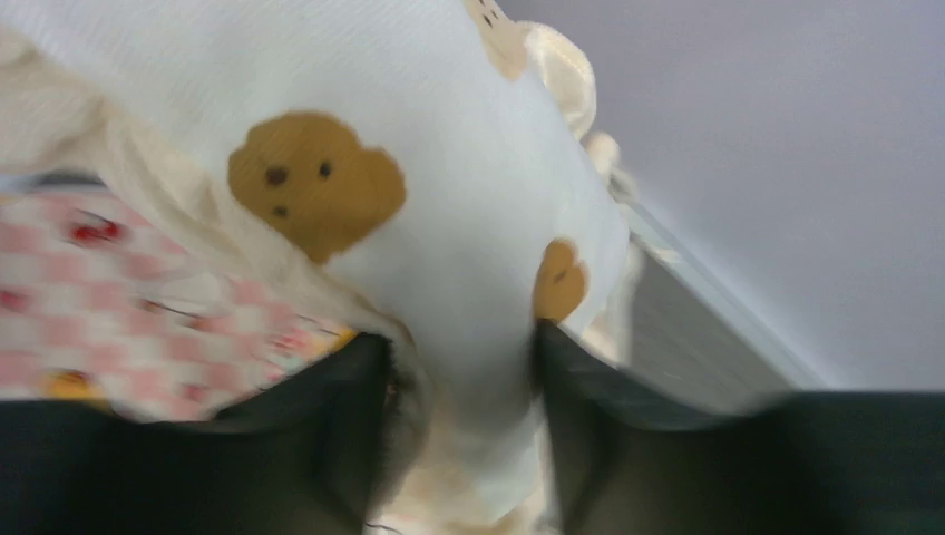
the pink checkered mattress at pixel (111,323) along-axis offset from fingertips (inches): 2.3
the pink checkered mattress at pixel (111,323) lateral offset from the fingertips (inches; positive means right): -7.4
